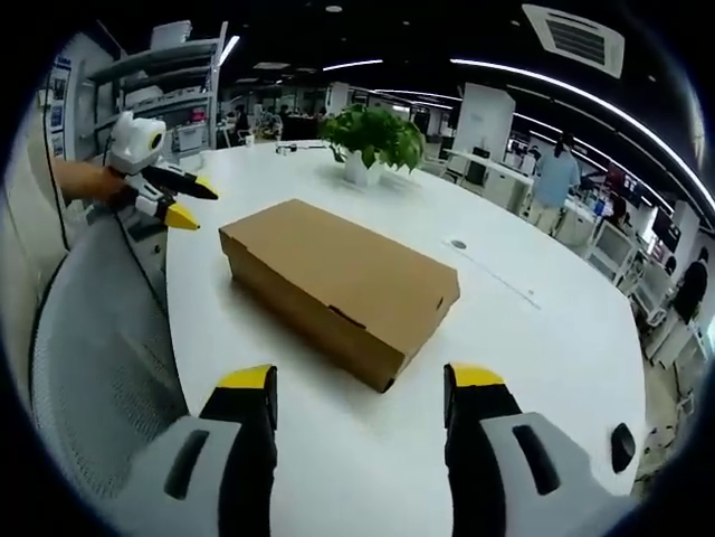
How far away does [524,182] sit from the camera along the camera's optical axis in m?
2.36

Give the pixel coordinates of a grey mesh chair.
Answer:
(101,336)

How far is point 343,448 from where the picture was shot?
177mm

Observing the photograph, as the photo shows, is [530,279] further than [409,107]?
No

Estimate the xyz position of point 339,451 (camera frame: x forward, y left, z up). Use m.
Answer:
(0.174, 0.019, -0.180)

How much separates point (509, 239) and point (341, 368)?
2.123ft

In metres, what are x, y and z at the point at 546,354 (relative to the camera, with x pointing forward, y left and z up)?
(0.283, -0.319, -0.153)

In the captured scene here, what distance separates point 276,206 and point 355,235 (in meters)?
0.15

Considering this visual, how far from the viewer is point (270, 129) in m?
5.23

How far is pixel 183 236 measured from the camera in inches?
16.69

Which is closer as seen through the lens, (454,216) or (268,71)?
(454,216)

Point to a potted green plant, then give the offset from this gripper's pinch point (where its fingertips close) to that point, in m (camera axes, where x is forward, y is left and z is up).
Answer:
(372, 140), offset (0.545, -0.032, 0.447)

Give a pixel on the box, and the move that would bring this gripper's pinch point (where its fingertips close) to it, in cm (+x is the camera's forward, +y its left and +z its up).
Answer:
(341, 280), offset (11.3, 2.9, 3.9)

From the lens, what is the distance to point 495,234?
63.4 cm

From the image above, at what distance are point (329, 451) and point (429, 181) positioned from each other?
3.492ft

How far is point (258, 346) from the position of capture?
0.851ft

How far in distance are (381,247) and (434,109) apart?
6670 millimetres

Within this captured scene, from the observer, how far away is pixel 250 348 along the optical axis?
0.25 m

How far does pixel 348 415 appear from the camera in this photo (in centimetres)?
20.8

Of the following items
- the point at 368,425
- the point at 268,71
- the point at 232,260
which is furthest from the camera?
the point at 268,71
